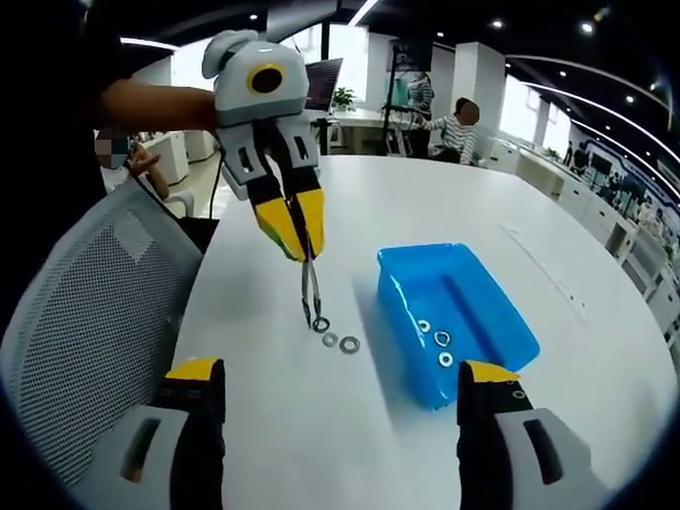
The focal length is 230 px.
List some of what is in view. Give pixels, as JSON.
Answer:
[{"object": "grey mesh chair", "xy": [79, 333]}, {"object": "tweezers", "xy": [311, 291]}]

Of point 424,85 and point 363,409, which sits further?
point 424,85

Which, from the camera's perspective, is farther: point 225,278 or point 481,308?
point 225,278

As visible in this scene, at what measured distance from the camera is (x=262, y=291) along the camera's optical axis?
0.860 feet

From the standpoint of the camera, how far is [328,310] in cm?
24.7

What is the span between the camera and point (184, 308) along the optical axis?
256 mm

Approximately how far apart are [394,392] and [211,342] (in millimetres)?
186

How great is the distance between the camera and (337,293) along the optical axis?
0.27 metres

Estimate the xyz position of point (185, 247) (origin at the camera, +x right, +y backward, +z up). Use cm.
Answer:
(-22.4, -28.4, 1.2)

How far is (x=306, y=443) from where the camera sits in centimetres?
13.7

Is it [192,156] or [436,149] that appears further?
[192,156]

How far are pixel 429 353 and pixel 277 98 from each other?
0.27 metres

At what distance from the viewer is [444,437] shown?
13.6 centimetres

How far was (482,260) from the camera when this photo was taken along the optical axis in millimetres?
327

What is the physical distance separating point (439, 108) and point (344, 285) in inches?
182.12

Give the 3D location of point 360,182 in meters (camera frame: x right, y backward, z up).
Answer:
(0.050, -0.540, 0.175)

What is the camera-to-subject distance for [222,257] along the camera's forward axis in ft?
1.01

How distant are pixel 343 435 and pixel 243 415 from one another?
85mm
